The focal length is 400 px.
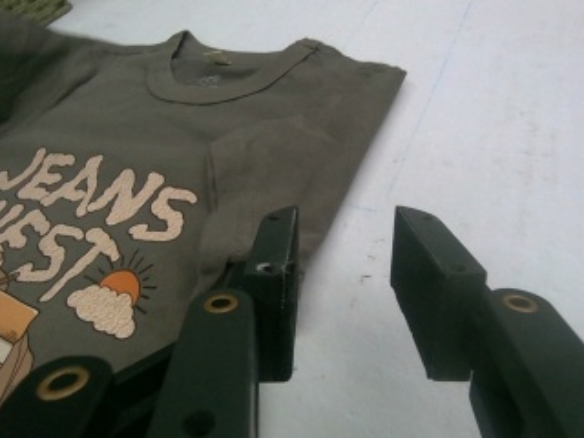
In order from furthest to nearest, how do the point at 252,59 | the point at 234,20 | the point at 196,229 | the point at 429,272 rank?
the point at 234,20 > the point at 252,59 > the point at 196,229 > the point at 429,272

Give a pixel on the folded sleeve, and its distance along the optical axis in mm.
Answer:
[278,174], 200 mm

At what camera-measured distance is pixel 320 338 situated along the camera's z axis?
0.479 ft

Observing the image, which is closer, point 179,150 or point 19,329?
point 19,329

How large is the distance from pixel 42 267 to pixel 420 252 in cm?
19.3

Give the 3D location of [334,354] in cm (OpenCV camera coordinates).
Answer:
(1.5, 4.8, 14.1)

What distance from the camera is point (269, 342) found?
78 mm

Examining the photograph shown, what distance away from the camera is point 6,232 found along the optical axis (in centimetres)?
23.0

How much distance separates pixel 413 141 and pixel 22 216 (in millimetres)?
224

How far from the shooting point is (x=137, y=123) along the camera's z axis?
27.3 cm

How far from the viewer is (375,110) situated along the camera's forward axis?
21.7 centimetres

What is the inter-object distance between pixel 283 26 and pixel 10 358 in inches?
11.16

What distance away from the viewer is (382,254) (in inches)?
6.38

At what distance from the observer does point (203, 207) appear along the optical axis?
205 mm

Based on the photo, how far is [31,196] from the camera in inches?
9.74

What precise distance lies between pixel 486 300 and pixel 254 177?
14.6cm

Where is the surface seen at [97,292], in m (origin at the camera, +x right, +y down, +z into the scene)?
(-0.088, 0.034, 0.184)

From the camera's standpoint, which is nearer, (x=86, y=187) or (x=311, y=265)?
(x=311, y=265)
